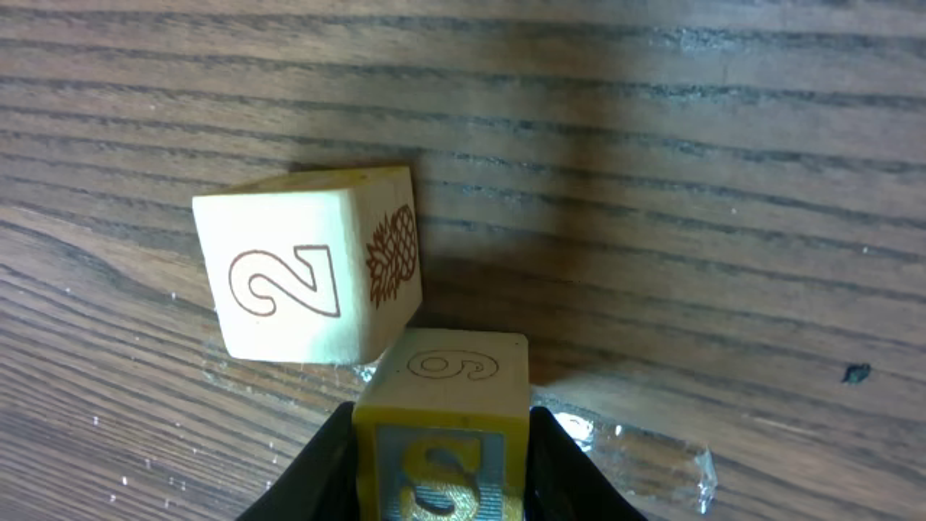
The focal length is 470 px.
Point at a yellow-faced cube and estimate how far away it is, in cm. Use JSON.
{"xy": [442, 414], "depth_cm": 7.5}
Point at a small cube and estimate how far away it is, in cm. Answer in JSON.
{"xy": [310, 232], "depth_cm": 7.5}
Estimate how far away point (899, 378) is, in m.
0.091
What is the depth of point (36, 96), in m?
0.114
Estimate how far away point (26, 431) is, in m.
0.154
